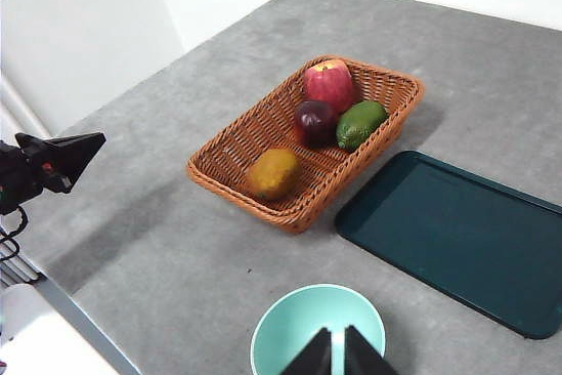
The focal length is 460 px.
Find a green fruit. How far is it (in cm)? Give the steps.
Pixel: (364, 115)
Endpoints: (338, 143), (378, 102)
Size in pixels = sqrt((378 - 338)**2 + (143 - 102)**2) = 57 px
Physical size ~ 7.4 cm
Distance = focal length * physical size / size in pixels = 460 * 7.4 / 57 = 59.7 cm
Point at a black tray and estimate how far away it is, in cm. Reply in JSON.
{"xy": [515, 255], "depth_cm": 48.7}
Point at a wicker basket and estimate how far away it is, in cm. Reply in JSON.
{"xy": [217, 166], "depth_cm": 59.8}
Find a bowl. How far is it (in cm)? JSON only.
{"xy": [310, 308], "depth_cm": 44.7}
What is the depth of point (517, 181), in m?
0.556
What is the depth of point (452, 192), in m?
0.556
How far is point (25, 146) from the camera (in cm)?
49.7
